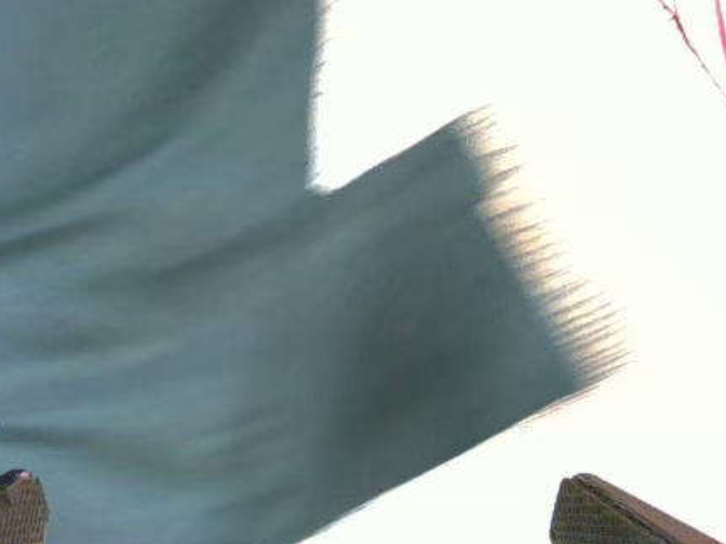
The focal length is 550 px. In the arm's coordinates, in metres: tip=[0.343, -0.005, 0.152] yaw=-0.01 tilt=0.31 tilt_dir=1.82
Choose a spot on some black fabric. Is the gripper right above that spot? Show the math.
Black fabric: at (80, 304)
Spot straight below the gripper: (329, 332)
Offset right in the image ≈ -0.121 m
Offset up in the image ≈ 0.011 m
Image right, in the arm's axes = (cos(yaw), sin(yaw)) = (cos(-0.01), sin(-0.01)) = (1.000, -0.010)
Image up, in the arm's axes = (-sin(yaw), cos(yaw)) = (0.010, 1.000)
Move = offset right × image right + offset up × image up = -0.121 × (1.000, -0.010) + 0.011 × (0.010, 1.000) = (-0.121, 0.012) m
Goal = tip + move = (0.343, -0.005) + (-0.121, 0.012) = (0.222, 0.007) m
Length of the move = √((-0.121)² + 0.012²) = 0.122 m
Lined up (within 0.02 m)? 0.122 ≥ 0.02, so no
